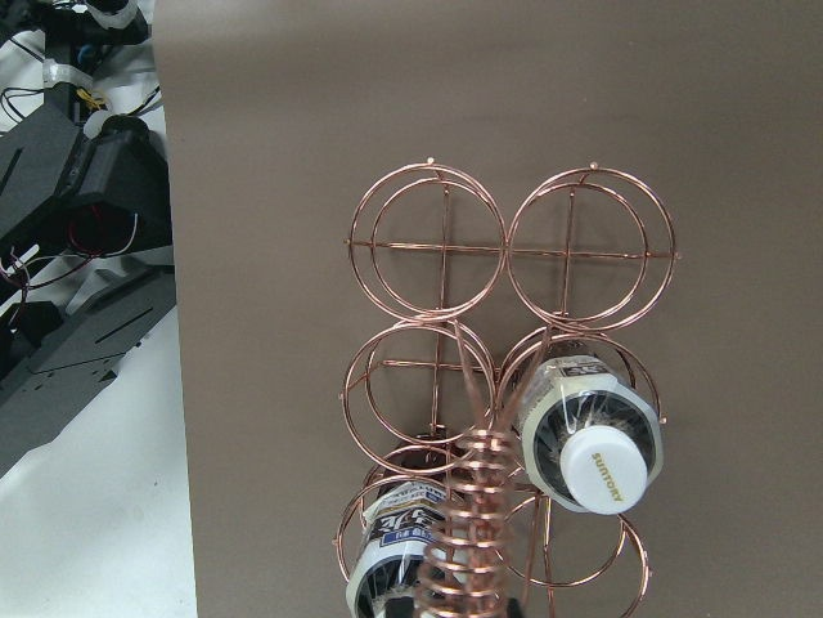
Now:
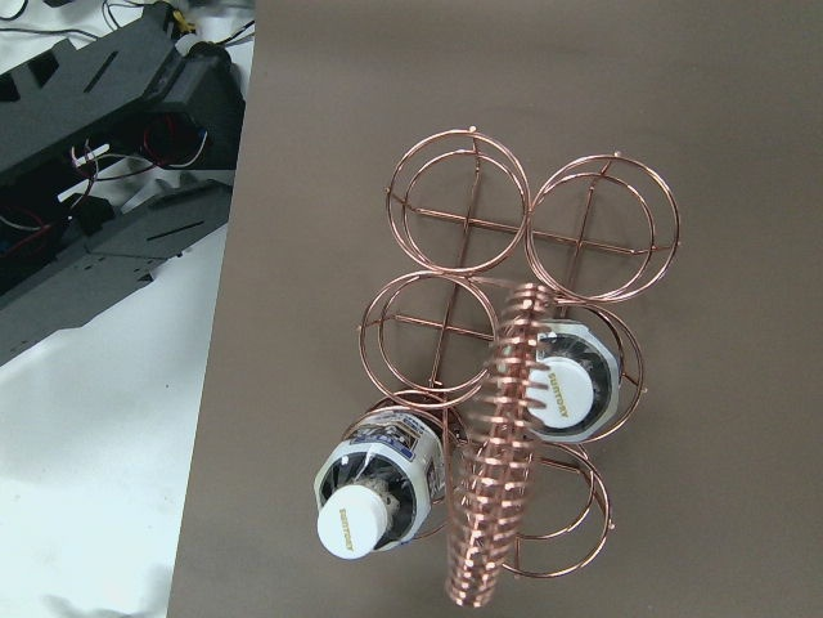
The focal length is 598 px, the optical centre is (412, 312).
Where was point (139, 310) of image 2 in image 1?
[110, 410]
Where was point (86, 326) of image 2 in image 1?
[56, 440]
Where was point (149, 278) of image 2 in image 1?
[112, 375]
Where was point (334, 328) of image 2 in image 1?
[317, 397]
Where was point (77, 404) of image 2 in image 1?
[66, 522]
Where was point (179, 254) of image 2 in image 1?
[137, 343]
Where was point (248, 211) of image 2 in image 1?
[198, 290]
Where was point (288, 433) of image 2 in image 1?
[291, 518]
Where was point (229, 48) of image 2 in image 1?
[144, 116]
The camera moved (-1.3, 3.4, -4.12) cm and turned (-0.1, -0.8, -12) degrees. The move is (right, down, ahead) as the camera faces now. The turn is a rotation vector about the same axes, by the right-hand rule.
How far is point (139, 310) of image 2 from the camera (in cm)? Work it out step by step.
Match in image 1: (110, 410)
Lens distortion: small
Corrected for the turn = (110, 410) rotated by (0.1, 0.8, 12) degrees = (107, 345)
Disparity in y = 345 - 310 = 35 px
Pixels from centre = 345 - 312 = 33 px
Depth = (focal length * move down - pixels from centre * move ahead) / disparity = (598 * 3.4 - 33 * (-4.12)) / 35 = (2033.2 - (-135.96)) / 35 = 2169.16 / 35 = 62.0 cm
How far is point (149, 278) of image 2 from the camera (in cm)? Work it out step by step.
Match in image 1: (112, 375)
Lens distortion: small
Corrected for the turn = (112, 375) rotated by (0.1, 0.8, 12) degrees = (116, 311)
Disparity in x = 116 - 149 = -33 px
Pixels from centre = 116 - 412 = -296 px
Depth = (focal length * move right - pixels from centre * move ahead) / disparity = (598 * (-1.3) - (-296) * (-4.12)) / (-33) = (-777.4 - 1219.52) / (-33) = -1996.92 / (-33) = 60.5 cm
